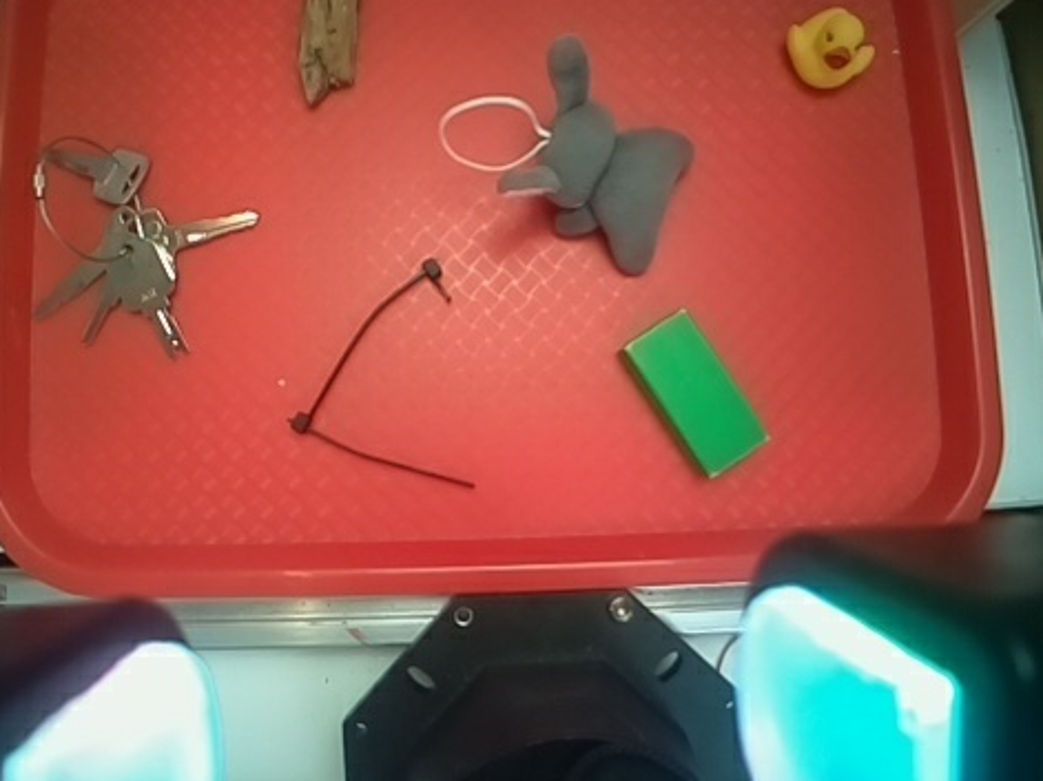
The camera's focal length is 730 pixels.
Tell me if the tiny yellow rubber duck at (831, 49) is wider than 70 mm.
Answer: no
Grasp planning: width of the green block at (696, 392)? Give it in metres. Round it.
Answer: Somewhere near 0.03 m.
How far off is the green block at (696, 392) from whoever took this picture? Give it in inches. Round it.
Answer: 11 in or so.
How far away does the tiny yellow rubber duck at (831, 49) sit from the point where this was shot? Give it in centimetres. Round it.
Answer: Roughly 30 cm.
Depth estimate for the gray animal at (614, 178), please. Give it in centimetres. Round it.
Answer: The camera is 27 cm from the gray animal at (614, 178).
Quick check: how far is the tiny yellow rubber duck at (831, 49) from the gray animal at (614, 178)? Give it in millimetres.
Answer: I get 121 mm.
